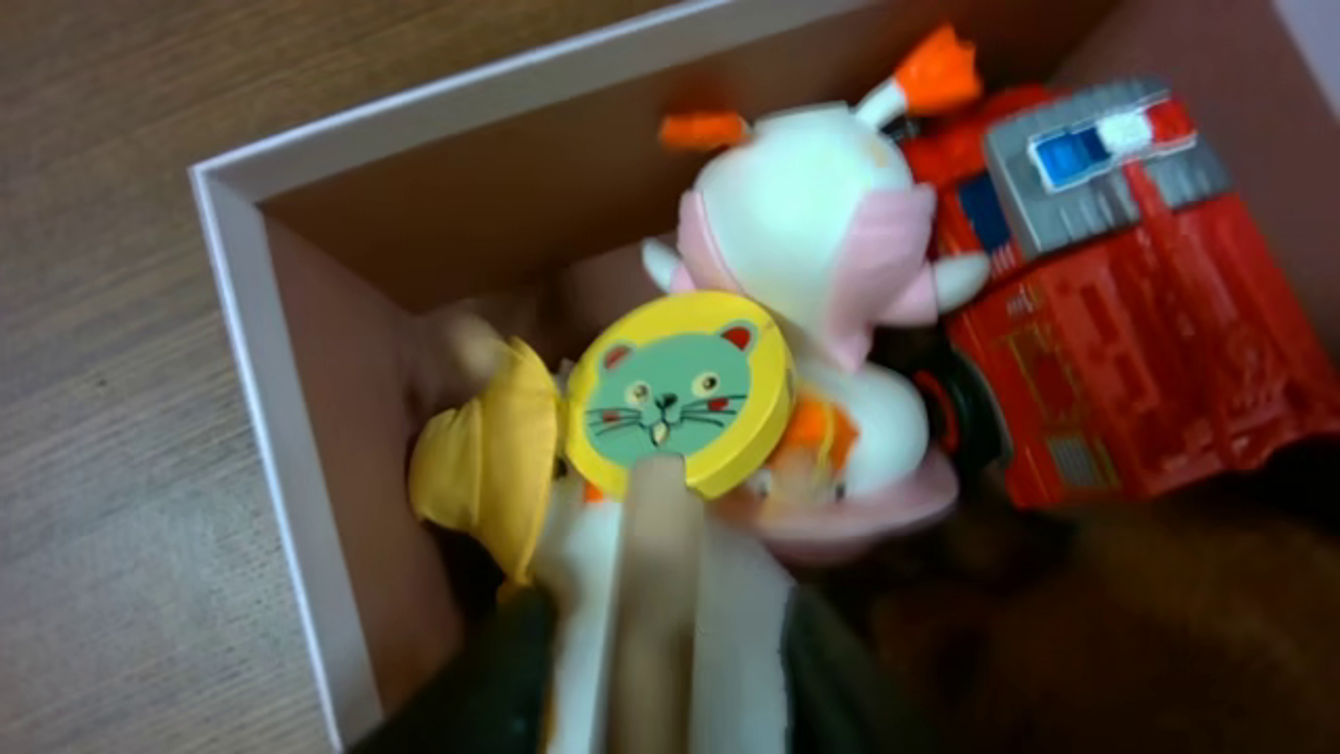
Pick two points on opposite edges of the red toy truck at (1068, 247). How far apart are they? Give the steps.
True span ~ 8.6 cm
Endpoints: (1003, 96), (1173, 487)
Apparent span = sqrt((1173 - 1003)**2 + (487 - 96)**2) = 426 px
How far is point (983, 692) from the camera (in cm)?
12.2
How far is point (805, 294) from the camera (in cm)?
13.7
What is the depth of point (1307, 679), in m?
0.10
